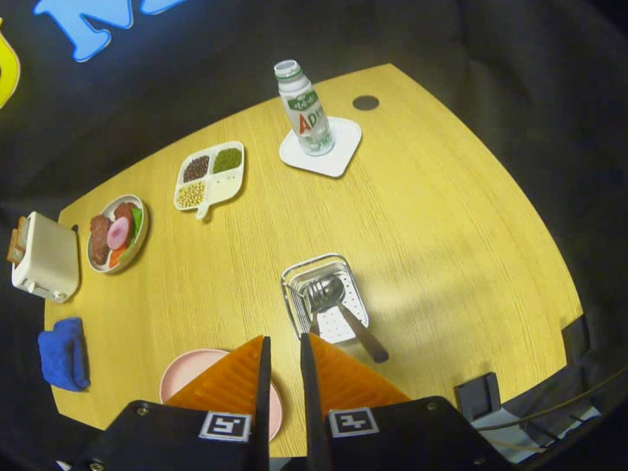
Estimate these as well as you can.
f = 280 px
the white coaster at 339,155 → the round pink plate at 184,373 length - 47.9 cm
more distant: pixel 396,152 or pixel 474,304 - Pixel 396,152
pixel 387,66 ↔ pixel 249,309 distance - 74.3 cm
